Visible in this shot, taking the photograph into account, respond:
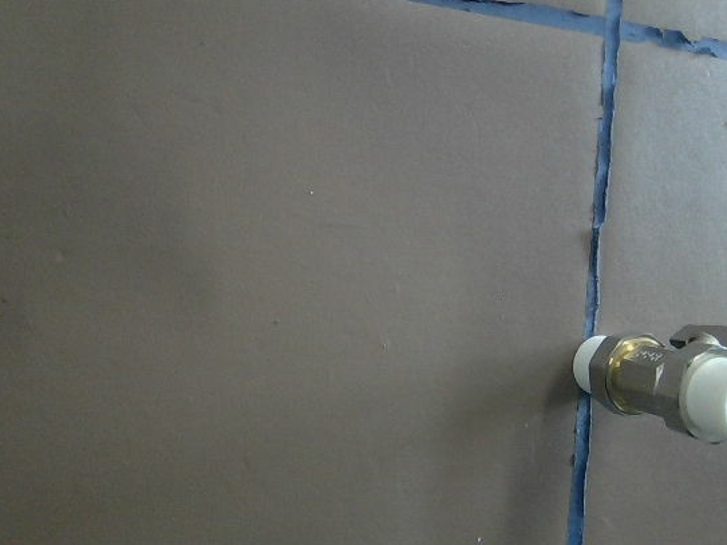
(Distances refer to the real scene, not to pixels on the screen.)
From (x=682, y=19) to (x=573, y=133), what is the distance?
0.09 meters

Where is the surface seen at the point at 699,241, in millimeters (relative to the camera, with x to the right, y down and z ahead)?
(188, -17, 348)

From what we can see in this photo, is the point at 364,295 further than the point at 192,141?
Yes

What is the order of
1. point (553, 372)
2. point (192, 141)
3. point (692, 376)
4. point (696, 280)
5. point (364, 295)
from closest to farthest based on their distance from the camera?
point (692, 376) < point (192, 141) < point (364, 295) < point (553, 372) < point (696, 280)

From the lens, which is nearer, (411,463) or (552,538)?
(411,463)

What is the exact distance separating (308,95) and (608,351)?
0.19m

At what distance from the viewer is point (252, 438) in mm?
284

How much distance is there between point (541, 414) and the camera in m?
0.32

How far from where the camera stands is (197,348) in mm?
277

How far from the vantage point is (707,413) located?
0.24 meters

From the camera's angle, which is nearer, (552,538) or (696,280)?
(552,538)

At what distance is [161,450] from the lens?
10.76 inches

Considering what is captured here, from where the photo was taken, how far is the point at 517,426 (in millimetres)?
320

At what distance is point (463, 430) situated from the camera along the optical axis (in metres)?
0.31

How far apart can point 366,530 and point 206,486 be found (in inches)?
3.16

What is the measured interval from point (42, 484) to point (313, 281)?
5.68 inches

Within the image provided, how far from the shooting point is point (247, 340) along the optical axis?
0.28m

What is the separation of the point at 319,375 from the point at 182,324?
0.218ft

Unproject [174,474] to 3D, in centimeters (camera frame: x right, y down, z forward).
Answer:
(-8.4, 9.0, 27.5)

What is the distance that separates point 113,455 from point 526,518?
20.7 cm

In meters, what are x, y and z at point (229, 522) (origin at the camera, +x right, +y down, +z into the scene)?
(-0.061, 0.115, 0.281)

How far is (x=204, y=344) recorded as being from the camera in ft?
0.91

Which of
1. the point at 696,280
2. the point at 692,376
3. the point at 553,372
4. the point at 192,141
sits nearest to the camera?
the point at 692,376
